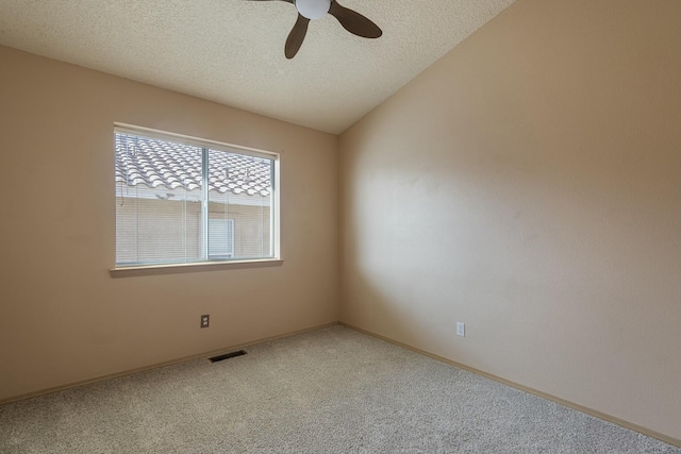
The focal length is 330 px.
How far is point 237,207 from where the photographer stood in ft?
10.9

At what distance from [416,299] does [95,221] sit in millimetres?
2730

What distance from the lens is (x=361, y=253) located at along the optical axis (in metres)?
3.75

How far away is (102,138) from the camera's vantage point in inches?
98.3

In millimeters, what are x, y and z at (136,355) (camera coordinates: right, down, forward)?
(-1621, 1024, 2631)

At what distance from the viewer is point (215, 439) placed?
1.80 metres

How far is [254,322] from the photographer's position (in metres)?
3.33

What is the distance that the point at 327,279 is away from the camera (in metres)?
3.95

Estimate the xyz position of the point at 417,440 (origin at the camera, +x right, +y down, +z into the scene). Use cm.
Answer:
(42, 117, 180)

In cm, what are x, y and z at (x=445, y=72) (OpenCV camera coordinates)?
(91, -134, 287)

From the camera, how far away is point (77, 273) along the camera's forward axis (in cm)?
239

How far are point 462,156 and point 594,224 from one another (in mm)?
1063

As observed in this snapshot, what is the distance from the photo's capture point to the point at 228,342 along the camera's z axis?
10.3 feet

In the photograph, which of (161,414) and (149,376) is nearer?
(161,414)

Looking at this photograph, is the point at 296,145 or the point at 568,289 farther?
the point at 296,145

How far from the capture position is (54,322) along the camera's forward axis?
2305mm

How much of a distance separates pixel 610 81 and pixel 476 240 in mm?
1311

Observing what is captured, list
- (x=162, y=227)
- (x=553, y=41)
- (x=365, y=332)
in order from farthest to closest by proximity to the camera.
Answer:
(x=365, y=332) → (x=162, y=227) → (x=553, y=41)

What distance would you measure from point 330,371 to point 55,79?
2953mm

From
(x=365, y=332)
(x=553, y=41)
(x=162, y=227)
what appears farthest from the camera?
(x=365, y=332)

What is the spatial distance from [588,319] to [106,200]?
3.46 meters

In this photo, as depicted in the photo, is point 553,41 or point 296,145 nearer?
point 553,41

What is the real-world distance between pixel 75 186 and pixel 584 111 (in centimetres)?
350
